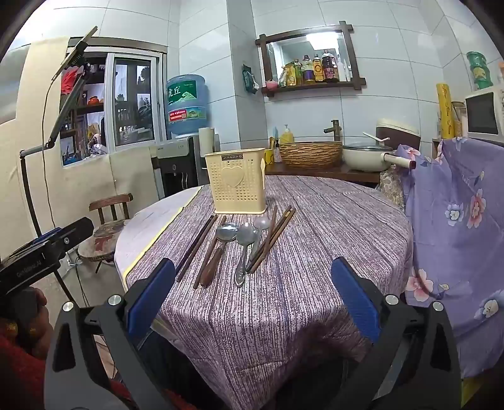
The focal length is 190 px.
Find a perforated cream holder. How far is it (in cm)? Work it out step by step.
Location: (235, 172)
Edge pixels: (210, 182), (264, 181)
Apparent size = sqrt((264 - 210)**2 + (182 - 181)**2) = 54 px
Real size ~ 13.6 cm
Distance from the camera = focal length * real size / apparent size = 190 * 13.6 / 54 = 47.9 cm
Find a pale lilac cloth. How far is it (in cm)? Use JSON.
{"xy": [245, 338], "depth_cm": 17.8}
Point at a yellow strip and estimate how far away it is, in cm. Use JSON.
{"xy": [193, 197], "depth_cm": 68.3}
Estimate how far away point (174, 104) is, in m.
0.993
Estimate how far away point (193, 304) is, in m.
0.205
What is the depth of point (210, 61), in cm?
104.3
